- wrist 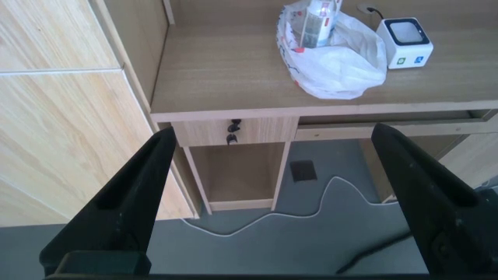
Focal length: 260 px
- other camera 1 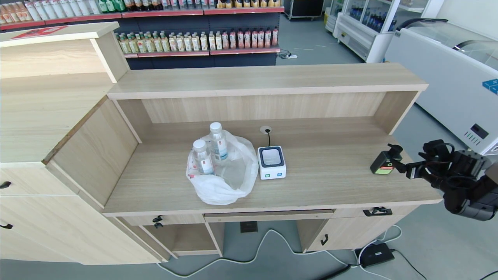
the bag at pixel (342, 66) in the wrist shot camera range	19 inches.
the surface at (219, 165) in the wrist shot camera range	41 inches.
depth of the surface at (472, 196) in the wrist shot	3 inches.
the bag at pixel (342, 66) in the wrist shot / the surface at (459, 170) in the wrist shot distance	26 inches.
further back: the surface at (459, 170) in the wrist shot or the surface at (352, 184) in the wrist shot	The surface at (352, 184) in the wrist shot.
